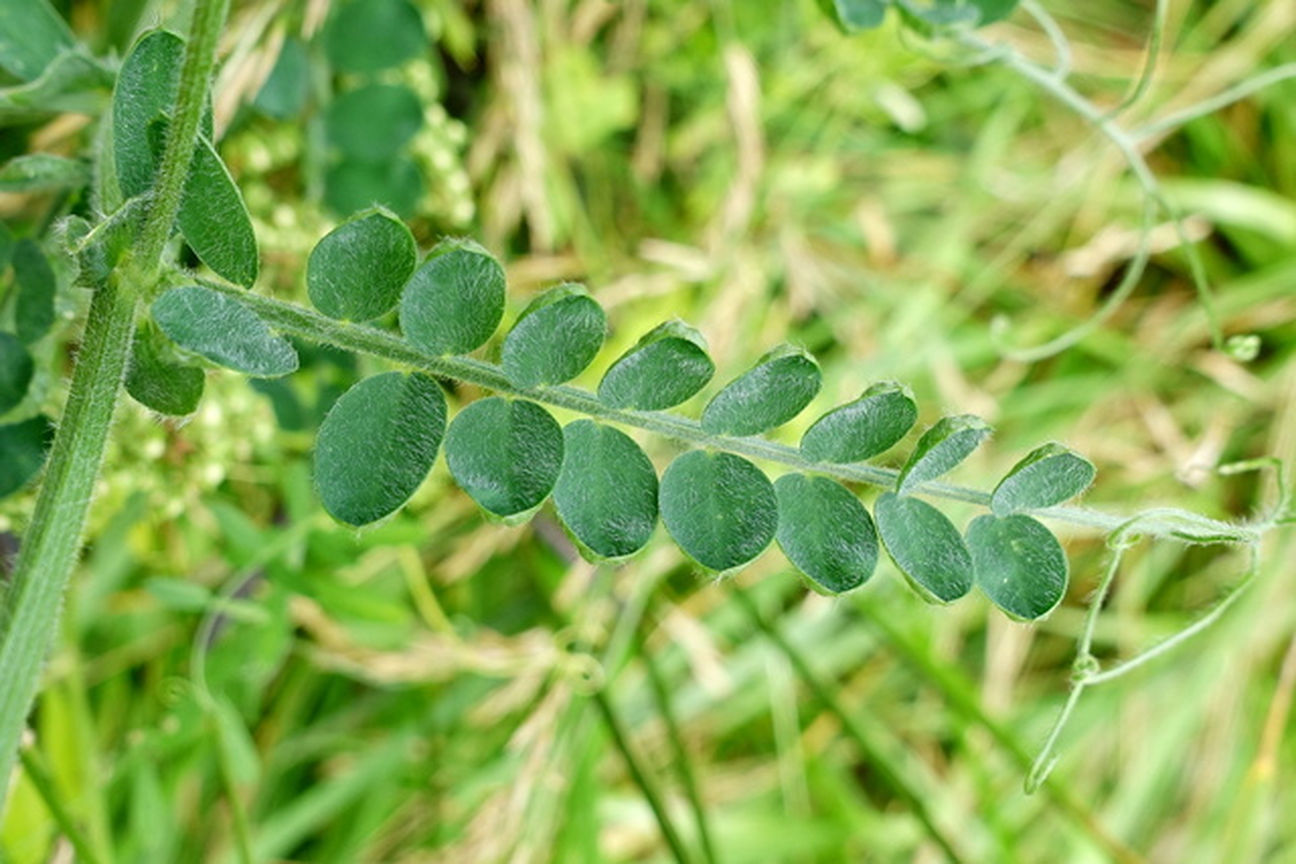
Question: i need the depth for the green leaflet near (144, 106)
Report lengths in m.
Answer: It's about 0.16 m away.

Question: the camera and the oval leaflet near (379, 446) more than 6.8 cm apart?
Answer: yes

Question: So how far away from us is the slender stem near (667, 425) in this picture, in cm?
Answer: It's roughly 16 cm from the lens.

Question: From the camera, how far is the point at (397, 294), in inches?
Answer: Around 6 in.

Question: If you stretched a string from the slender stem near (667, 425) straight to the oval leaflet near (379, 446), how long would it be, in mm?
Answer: About 25 mm.

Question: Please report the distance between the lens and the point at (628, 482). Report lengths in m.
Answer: About 0.17 m.

